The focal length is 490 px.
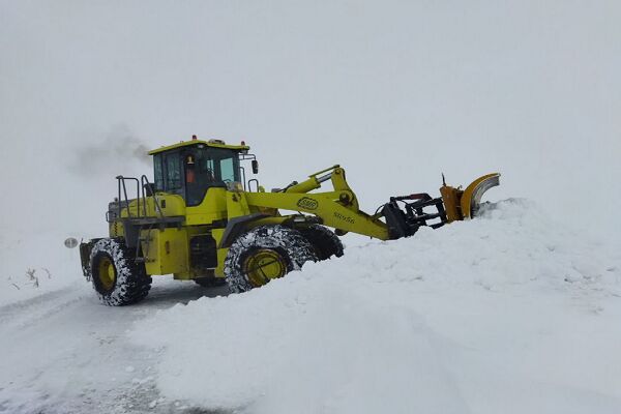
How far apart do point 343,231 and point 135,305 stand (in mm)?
3778

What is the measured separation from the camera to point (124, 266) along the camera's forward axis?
8430mm

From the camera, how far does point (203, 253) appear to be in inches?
338

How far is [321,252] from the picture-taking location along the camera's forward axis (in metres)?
8.30

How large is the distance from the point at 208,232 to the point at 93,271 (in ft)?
7.99

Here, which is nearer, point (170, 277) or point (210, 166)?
point (210, 166)

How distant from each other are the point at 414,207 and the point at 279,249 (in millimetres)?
2068

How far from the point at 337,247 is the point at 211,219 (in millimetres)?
2184

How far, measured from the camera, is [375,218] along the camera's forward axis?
24.5 ft

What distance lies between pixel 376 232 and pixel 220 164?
3239mm

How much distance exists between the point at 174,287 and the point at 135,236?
209 centimetres

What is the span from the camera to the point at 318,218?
7.59m

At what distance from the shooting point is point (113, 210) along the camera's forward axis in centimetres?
1027

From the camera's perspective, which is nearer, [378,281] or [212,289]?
[378,281]

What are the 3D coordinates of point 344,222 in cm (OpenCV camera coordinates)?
(51, 23, 742)

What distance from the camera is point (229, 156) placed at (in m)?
9.02

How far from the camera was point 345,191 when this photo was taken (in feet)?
25.0

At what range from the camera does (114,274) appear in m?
8.89

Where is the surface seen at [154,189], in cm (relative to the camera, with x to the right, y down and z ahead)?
(-288, -32, 904)

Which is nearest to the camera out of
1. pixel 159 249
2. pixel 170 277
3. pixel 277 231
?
pixel 277 231

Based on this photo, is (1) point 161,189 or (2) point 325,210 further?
(1) point 161,189

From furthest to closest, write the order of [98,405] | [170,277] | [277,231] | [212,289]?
[170,277] → [212,289] → [277,231] → [98,405]

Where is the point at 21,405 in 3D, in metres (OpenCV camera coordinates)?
(-2.38, 1.63, 4.03)
